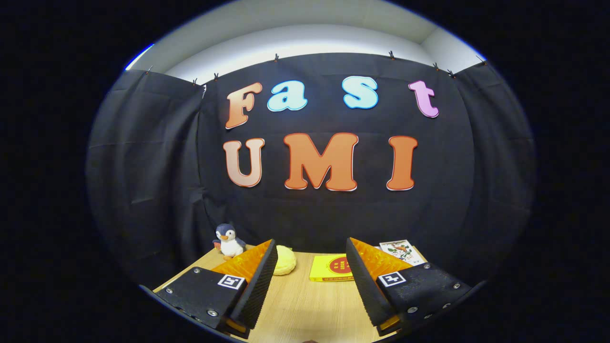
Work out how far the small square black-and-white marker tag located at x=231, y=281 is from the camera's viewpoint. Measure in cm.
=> 6.5 centimetres
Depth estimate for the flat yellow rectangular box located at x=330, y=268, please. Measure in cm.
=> 50.3 centimetres
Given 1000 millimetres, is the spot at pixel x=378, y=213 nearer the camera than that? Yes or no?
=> yes
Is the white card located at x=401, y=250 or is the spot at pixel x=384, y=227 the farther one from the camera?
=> the spot at pixel x=384, y=227
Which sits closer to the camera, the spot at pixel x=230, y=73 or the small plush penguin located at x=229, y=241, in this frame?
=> the small plush penguin located at x=229, y=241
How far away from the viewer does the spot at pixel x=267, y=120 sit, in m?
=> 0.747 metres
